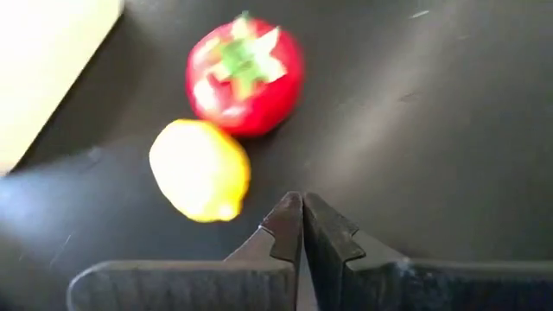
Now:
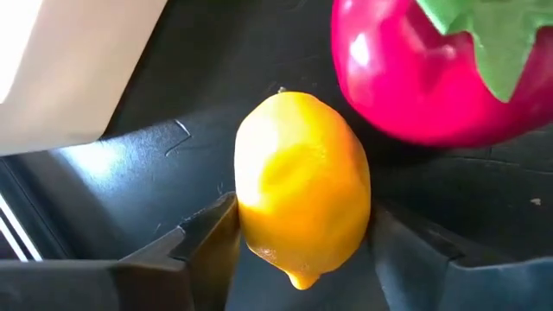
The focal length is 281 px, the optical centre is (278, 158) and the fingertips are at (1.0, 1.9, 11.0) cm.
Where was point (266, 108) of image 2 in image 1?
[172, 128]
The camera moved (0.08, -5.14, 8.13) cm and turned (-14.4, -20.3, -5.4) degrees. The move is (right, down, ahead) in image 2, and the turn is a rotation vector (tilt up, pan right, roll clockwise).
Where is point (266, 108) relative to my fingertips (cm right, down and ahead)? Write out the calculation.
Same point in image 1: (172, 128)
Lens distortion: small
Without the rotation = (172, 128) rotated by (14.4, 20.3, 5.4) degrees = (280, 52)
Shift in y = 52 - 108 = -56 px
Pixels from centre = 52 - 158 = -106 px
Depth = (focal length * move down - pixels from centre * move ahead) / shift = (281 * (-5.14) - (-106) * 8.13) / (-56) = (-1444.34 - (-861.78)) / (-56) = -582.56 / (-56) = 10.4 cm
Right of the camera = (x - centre x) * depth / focal length = (266 - 278) * 10.4 / 281 = -0.4 cm
Down from the camera = (y - centre y) * depth / focal length = (108 - 158) * 10.4 / 281 = -1.9 cm
From the fingertips = (right, down, depth) - fingertips = (-0.4, -1.9, 10.4) - (1.0, 1.9, 11.0) = (-1.4, -3.8, -0.6) cm
Would the fingertips close on that exact spot? no
